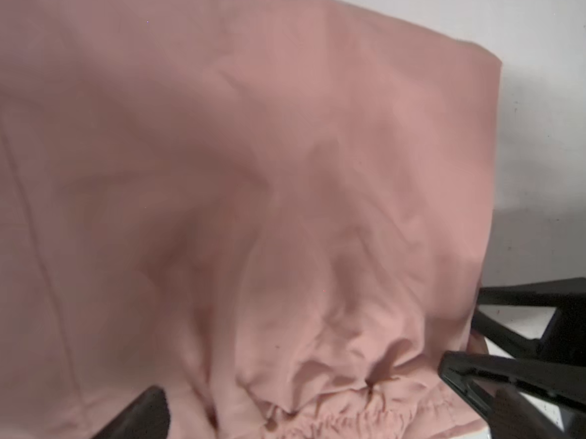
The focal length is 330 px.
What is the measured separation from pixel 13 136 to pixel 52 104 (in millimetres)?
20

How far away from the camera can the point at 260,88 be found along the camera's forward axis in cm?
18.5

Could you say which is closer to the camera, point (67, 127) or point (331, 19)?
point (67, 127)

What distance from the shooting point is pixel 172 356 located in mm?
168

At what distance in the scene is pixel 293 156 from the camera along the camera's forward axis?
0.593 ft

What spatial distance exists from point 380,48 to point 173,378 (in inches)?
8.14

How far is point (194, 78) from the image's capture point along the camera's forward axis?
179mm

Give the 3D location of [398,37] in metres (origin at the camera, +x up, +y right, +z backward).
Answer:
(0.114, 0.071, -0.214)

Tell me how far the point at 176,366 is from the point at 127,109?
11.9 cm

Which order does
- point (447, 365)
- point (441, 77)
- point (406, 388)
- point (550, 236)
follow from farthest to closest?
1. point (550, 236)
2. point (441, 77)
3. point (406, 388)
4. point (447, 365)

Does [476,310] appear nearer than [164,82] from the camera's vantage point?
No

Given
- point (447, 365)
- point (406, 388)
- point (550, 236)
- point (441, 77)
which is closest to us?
point (447, 365)

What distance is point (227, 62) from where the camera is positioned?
0.604ft

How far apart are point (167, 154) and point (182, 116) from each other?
0.066 feet

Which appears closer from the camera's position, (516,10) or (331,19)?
(331,19)

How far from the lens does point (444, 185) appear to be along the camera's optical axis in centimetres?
18.7

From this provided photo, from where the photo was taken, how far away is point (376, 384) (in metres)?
0.182

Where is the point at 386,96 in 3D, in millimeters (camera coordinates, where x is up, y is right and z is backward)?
(69, 56, -193)

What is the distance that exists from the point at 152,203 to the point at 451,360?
16.2cm

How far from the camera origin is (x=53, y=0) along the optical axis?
0.171 meters

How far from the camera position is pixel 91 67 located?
0.559 feet

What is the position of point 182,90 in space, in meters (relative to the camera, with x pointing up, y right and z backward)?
(0.062, -0.055, -0.177)

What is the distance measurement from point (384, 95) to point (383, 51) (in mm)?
31
